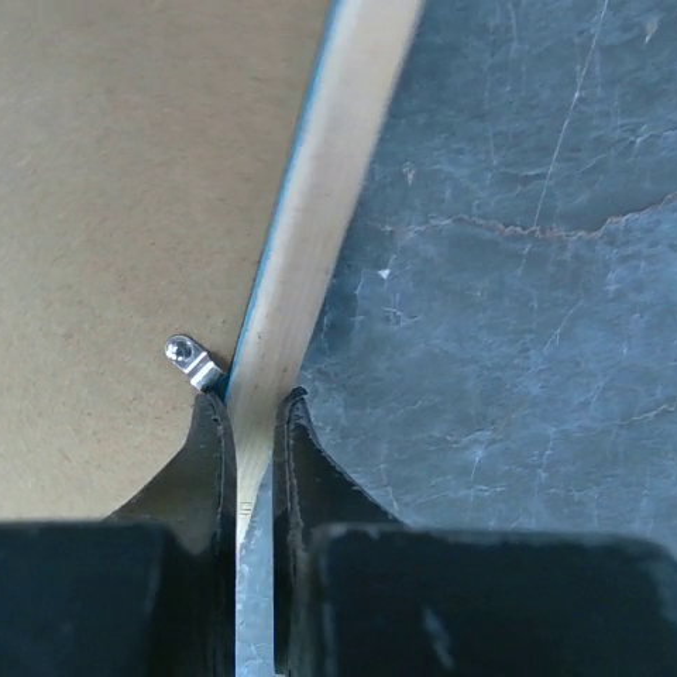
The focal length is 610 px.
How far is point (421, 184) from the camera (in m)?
0.142
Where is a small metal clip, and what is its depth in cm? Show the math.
Position in the image: (186, 353)
Edges: (172, 337), (215, 386)
Span in pixels = √((215 − 172)² + (386 − 337)²) = 65 px
Real span ≈ 1.7 cm
Depth = focal length × real span ÷ span in pixels = 610 × 1.7 ÷ 65 = 16.0 cm
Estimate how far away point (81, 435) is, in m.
0.164
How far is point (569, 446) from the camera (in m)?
0.173
